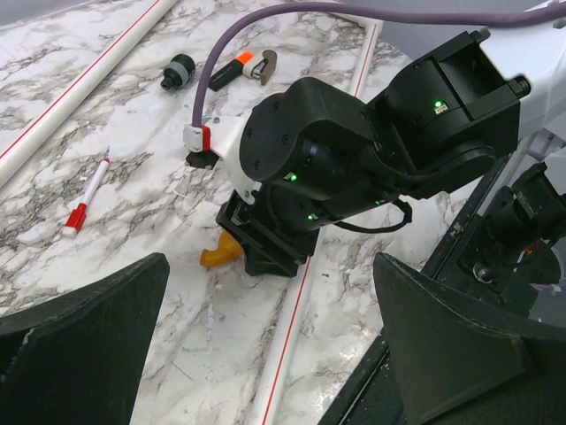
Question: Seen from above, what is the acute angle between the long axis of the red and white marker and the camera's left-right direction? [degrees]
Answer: 79 degrees

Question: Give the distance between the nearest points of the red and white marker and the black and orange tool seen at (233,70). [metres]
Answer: 0.199 m

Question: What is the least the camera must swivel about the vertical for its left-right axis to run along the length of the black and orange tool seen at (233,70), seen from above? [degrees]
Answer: 56 degrees

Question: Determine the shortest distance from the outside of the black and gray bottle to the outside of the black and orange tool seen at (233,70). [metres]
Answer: 0.025 m

